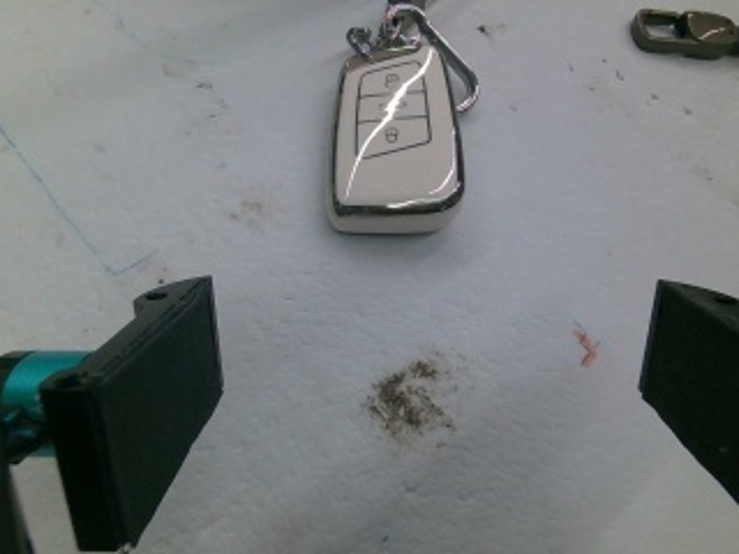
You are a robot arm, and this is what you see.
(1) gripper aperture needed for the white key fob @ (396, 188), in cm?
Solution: Roughly 3.7 centimeters.
